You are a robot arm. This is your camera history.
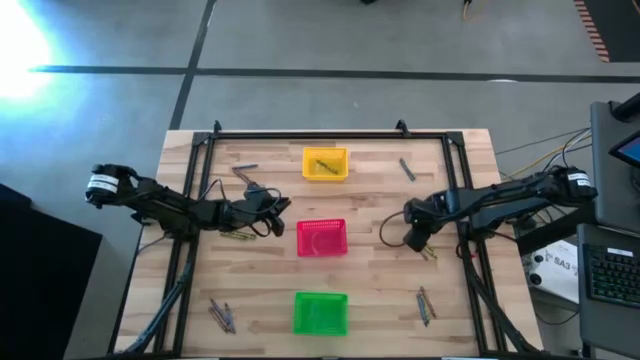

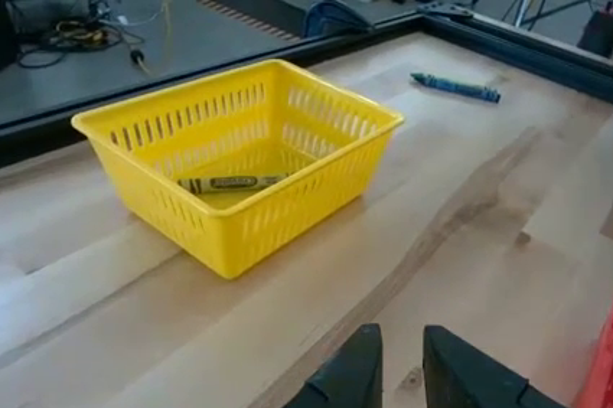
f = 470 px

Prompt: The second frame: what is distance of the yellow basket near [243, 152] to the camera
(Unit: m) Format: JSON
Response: {"value_m": 0.33}

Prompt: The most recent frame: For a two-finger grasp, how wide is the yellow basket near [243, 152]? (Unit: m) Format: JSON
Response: {"value_m": 0.15}

